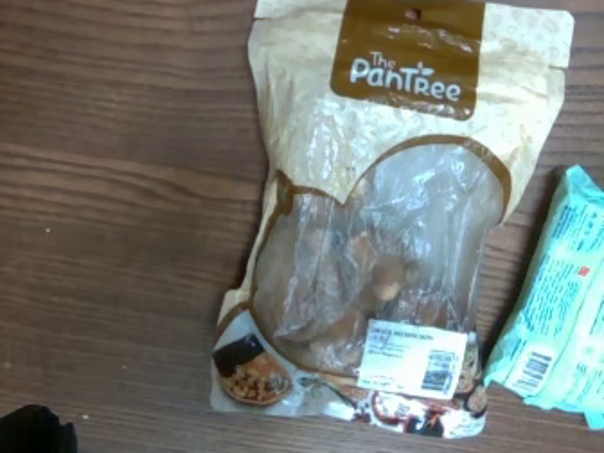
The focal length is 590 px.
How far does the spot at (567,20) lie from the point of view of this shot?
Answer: About 0.283 m.
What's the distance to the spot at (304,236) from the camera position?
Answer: Close to 0.285 m.
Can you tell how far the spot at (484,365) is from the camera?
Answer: I'd say 0.318 m.
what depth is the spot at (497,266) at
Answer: Around 0.313 m.
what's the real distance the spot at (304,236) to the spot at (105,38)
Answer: Roughly 0.147 m.
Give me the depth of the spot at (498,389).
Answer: I'd say 0.321 m.
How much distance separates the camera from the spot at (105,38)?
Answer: 0.312 m from the camera.
